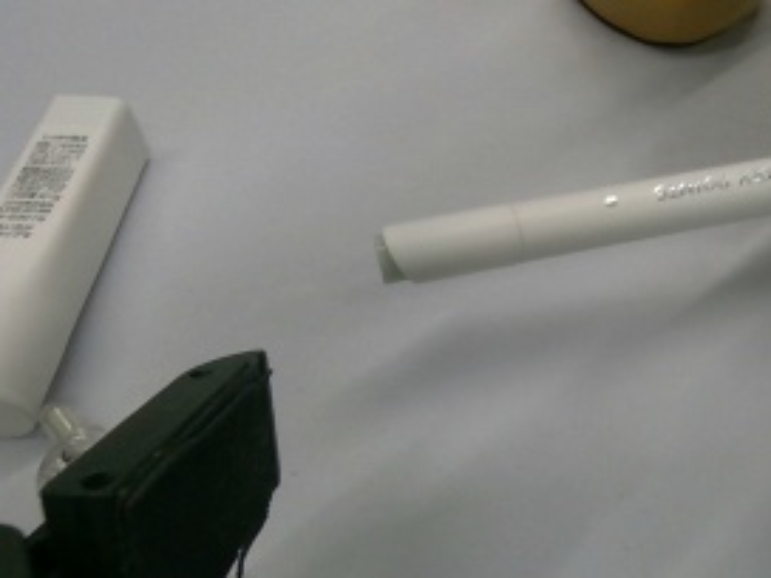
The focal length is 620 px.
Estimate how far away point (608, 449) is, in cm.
14.0
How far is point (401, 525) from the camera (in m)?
0.128
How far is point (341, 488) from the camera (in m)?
0.131
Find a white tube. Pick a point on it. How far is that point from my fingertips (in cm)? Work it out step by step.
Where the fingertips would meet: pixel (529, 381), depth ≈ 11.4 cm
White tube: pixel (432, 247), depth ≈ 12.0 cm
Ahead = object depth - fingertip depth = 12.0 - 11.4 = 0.6 cm
Right of the fingertips ≈ -1.8 cm
Down from the fingertips ≈ -2.6 cm
Total distance = √(ahead² + right² + down²) = √(0.6² + (-1.8)² + (-2.6)²) = 3.2 cm
